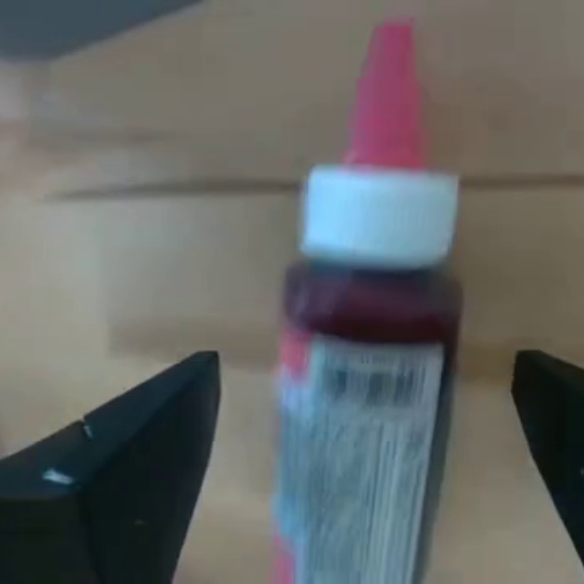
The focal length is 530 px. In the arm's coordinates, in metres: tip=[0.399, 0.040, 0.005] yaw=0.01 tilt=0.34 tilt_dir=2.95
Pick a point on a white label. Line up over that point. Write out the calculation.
White label: pixel (359, 398)
Going straight down, the gripper lands at: (381, 381)
Error right in the picture ~ 0.000 m
Error up in the picture ~ 0.006 m (measured in the arm's xy plane; from this camera angle, the point appears below the landing spot)
Picture right, in the arm's axes = (cos(yaw), sin(yaw)) = (cos(0.01), sin(0.01)) = (1.000, 0.010)
Picture up, in the arm's axes = (-sin(yaw), cos(yaw)) = (-0.010, 1.000)
Move = error right * picture right + error up * picture up = 0.000 * (1.000, 0.010) + 0.006 * (-0.010, 1.000) = (0.000, 0.006) m
New position = tip + move = (0.399, 0.040) + (0.000, 0.006) = (0.399, 0.046) m
Distance to move = sqrt(0.000**2 + 0.006**2) = 0.006 m
Lined up to begin with (within 0.02 m)? 0.006 < 0.02, so yes
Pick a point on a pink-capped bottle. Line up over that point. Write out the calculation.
Pink-capped bottle: pixel (373, 299)
Going straight down, the gripper lands at: (381, 381)
Error right in the picture ~ 0.001 m
Error up in the picture ~ 0.023 m
Picture right, in the arm's axes = (cos(yaw), sin(yaw)) = (cos(0.01), sin(0.01)) = (1.000, 0.010)
Picture up, in the arm's axes = (-sin(yaw), cos(yaw)) = (-0.010, 1.000)
Move = error right * picture right + error up * picture up = 0.001 * (1.000, 0.010) + 0.023 * (-0.010, 1.000) = (0.001, 0.023) m
New position = tip + move = (0.399, 0.040) + (0.001, 0.023) = (0.400, 0.063) m
Distance to move = sqrt(0.001**2 + 0.023**2) = 0.023 m
Lined up to begin with (within 0.02 m)? 0.023 >= 0.02, so no
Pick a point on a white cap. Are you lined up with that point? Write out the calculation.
White cap: pixel (382, 211)
Going straight down, the gripper lands at: (381, 381)
Error right in the picture ~ 0.002 m
Error up in the picture ~ 0.037 m
Picture right, in the arm's axes = (cos(yaw), sin(yaw)) = (cos(0.01), sin(0.01)) = (1.000, 0.010)
Picture up, in the arm's axes = (-sin(yaw), cos(yaw)) = (-0.010, 1.000)
Move = error right * picture right + error up * picture up = 0.002 * (1.000, 0.010) + 0.037 * (-0.010, 1.000) = (0.002, 0.037) m
New position = tip + move = (0.399, 0.040) + (0.002, 0.037) = (0.401, 0.077) m
Distance to move = sqrt(0.002**2 + 0.037**2) = 0.037 m
Lined up (within 0.02 m)? 0.037 >= 0.02, so no
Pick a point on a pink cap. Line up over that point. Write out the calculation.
Pink cap: pixel (388, 88)
Going straight down, the gripper lands at: (381, 381)
Error right in the picture ~ -0.003 m
Error up in the picture ~ 0.058 m
Picture right, in the arm's axes = (cos(yaw), sin(yaw)) = (cos(0.01), sin(0.01)) = (1.000, 0.010)
Picture up, in the arm's axes = (-sin(yaw), cos(yaw)) = (-0.010, 1.000)
Move = error right * picture right + error up * picture up = -0.003 * (1.000, 0.010) + 0.058 * (-0.010, 1.000) = (-0.004, 0.058) m
New position = tip + move = (0.399, 0.040) + (-0.004, 0.058) = (0.395, 0.098) m
Distance to move = sqrt((-0.004)**2 + 0.058**2) = 0.058 m
Lined up to begin with (within 0.02 m)? 0.058 >= 0.02, so no
